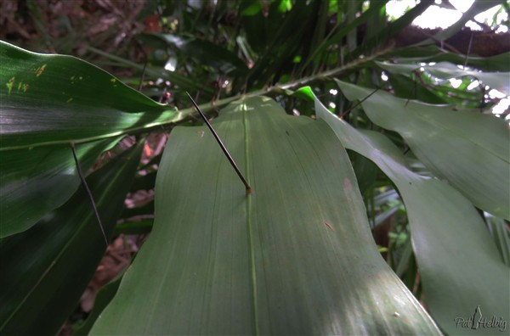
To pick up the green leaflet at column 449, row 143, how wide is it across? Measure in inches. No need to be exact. 3
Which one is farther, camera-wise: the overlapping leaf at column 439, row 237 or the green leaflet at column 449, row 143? green leaflet
